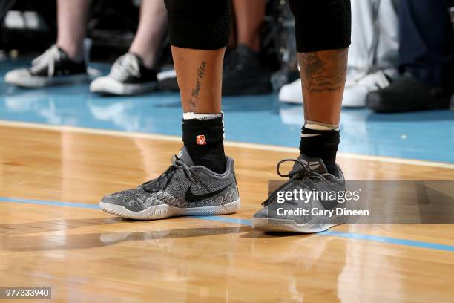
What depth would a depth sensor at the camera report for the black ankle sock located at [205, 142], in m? 2.58 m.
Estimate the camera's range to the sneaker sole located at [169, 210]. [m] 2.58 m.
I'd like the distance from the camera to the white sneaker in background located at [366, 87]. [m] 4.11 m.
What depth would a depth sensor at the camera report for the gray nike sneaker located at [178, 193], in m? 2.58 m.
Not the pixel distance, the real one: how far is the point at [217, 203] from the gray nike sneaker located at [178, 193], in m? 0.08 m.
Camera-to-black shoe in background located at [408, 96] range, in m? 3.97 m.
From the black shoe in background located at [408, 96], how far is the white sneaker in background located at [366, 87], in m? 0.18 m.
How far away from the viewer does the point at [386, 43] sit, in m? 4.27 m.
